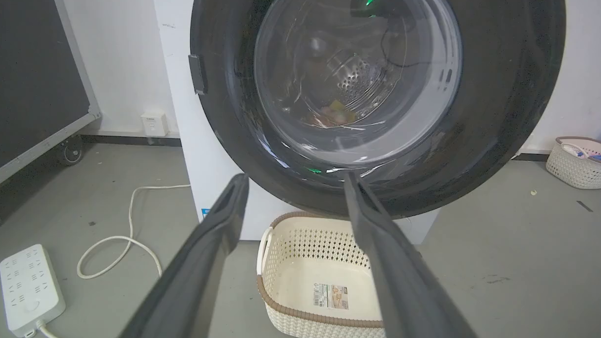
Pixel (99,98) and pixel (316,171): which of them is farther from the lens? -> pixel (99,98)
Can you tell if pixel (163,95) is more than 80 in away from the camera? -> No.
So which is further, pixel (292,188) or pixel (43,259)? -> pixel (43,259)
Need depth of pixel (263,243) from the camera. Answer in inches. Just the number. -> 18.9
